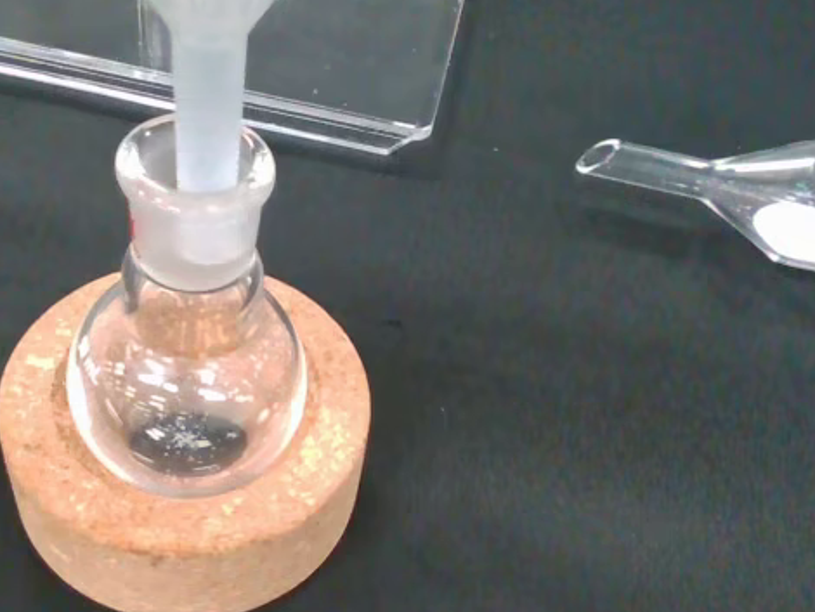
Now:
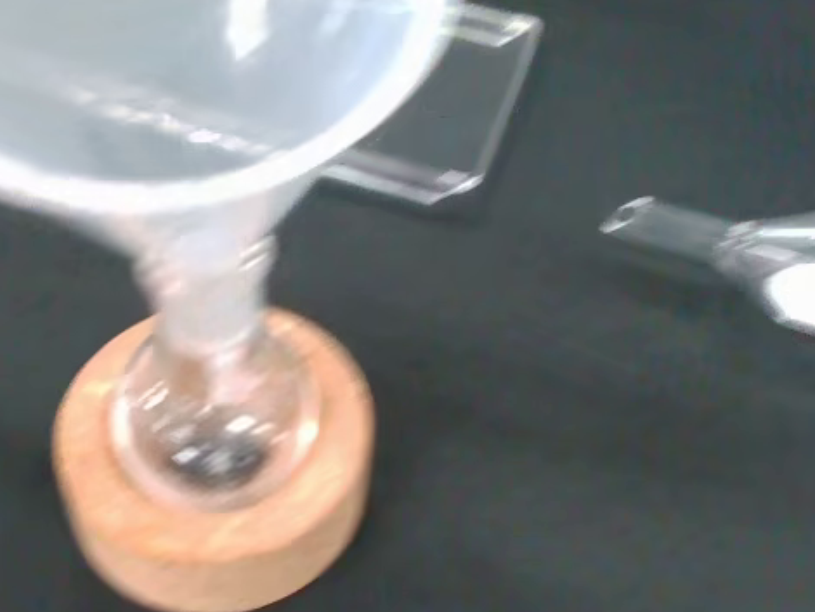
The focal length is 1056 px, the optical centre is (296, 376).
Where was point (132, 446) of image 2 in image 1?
[94, 423]
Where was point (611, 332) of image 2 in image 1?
[596, 279]
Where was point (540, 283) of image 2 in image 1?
[513, 233]
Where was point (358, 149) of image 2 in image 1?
[300, 103]
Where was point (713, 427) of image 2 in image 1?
[719, 372]
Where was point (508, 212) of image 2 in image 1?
[468, 161]
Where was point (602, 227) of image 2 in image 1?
[569, 174]
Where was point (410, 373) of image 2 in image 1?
[388, 335]
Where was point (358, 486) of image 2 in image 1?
[361, 455]
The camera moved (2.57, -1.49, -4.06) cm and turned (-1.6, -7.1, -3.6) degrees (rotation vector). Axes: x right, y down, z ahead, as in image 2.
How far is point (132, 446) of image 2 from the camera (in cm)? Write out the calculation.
In image 1: (94, 423)
Lens distortion: small
Corrected for the turn = (94, 423) rotated by (1.6, 7.1, 3.6) degrees = (226, 384)
Disparity in x = 226 - 132 = 94 px
Pixels from centre = 226 - 296 = -70 px
Depth = (focal length × move right - pixels from centre × move ahead) / disparity = (1056 × 2.57 - (-70) × (-4.06)) / 94 = (2713.92 - 284.2) / 94 = 2429.72 / 94 = 25.8 cm
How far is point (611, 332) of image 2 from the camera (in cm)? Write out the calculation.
In image 1: (596, 279)
Lens distortion: small
Corrected for the turn = (596, 279) rotated by (1.6, 7.1, 3.6) degrees = (751, 268)
Disparity in x = 751 - 611 = 140 px
Pixels from centre = 751 - 296 = 455 px
Depth = (focal length × move right - pixels from centre × move ahead) / disparity = (1056 × 2.57 - 455 × (-4.06)) / 140 = (2713.92 - (-1847.3)) / 140 = 4561.22 / 140 = 32.6 cm
